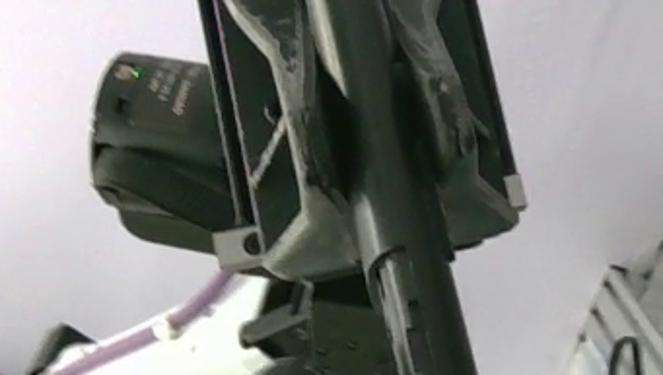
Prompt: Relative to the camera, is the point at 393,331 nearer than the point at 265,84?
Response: Yes

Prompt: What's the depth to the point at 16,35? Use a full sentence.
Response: The camera sees the point at 16,35 at a depth of 71.5 cm.

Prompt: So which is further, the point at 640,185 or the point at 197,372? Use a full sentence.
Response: Of the two, the point at 640,185 and the point at 197,372, the farther is the point at 640,185.

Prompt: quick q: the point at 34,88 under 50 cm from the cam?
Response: No

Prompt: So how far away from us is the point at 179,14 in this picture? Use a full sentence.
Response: The camera is separated from the point at 179,14 by 70.0 cm.

